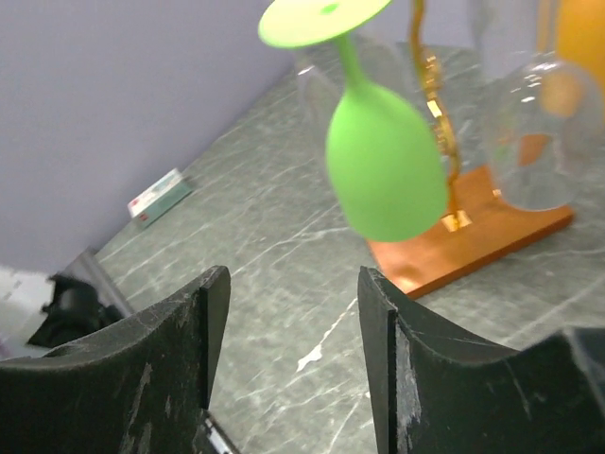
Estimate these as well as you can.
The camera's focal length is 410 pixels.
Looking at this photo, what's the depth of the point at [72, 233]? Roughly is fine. In this image, the depth of the point at [72, 233] is roughly 0.76 m.
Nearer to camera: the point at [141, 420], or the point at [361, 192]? Of the point at [361, 192] and the point at [141, 420], the one nearer the lens is the point at [141, 420].
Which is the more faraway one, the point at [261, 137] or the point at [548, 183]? Given the point at [261, 137] and the point at [548, 183], the farther one from the lens is the point at [261, 137].
